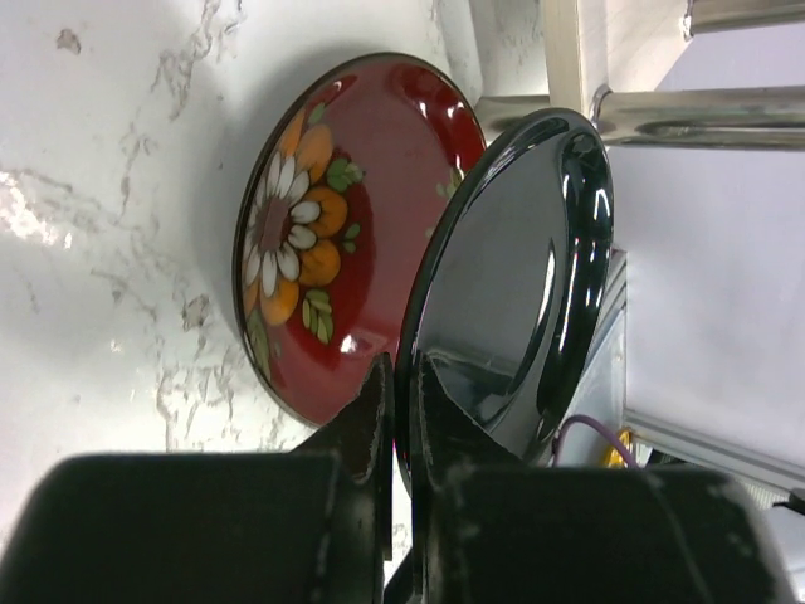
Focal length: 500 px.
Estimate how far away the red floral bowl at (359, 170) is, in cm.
18.6
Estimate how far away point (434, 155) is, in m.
0.23
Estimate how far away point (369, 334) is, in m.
0.23
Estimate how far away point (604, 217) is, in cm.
21.0
